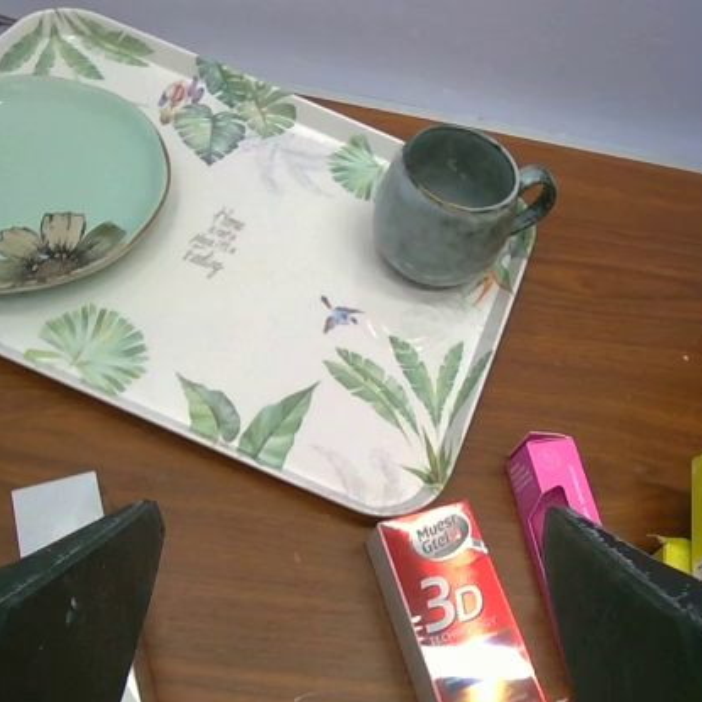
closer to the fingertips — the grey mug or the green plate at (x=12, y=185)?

the grey mug

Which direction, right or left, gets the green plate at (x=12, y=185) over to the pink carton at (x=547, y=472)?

right

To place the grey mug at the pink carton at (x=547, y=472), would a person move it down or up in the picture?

down

